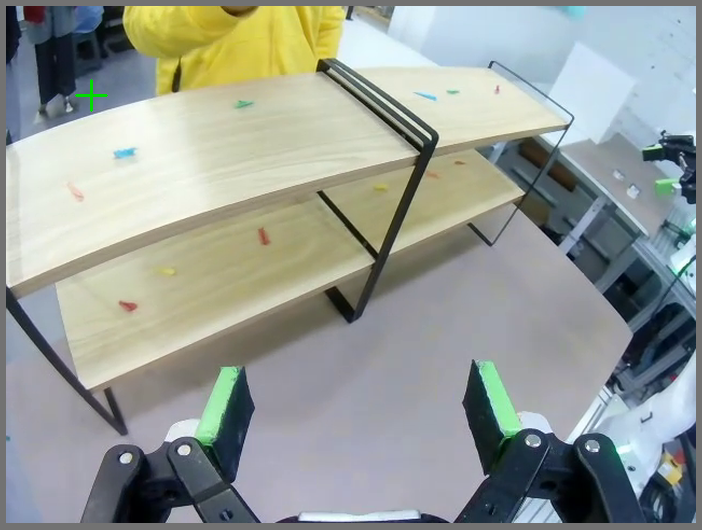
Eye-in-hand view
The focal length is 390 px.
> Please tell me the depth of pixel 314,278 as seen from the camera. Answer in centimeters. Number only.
48.8
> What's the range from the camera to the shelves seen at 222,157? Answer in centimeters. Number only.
31.6
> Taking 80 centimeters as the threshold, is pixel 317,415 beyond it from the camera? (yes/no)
No.
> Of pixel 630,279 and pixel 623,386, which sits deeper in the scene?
pixel 630,279
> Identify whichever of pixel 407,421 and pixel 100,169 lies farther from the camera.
pixel 407,421
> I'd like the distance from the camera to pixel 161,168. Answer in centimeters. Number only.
29.0
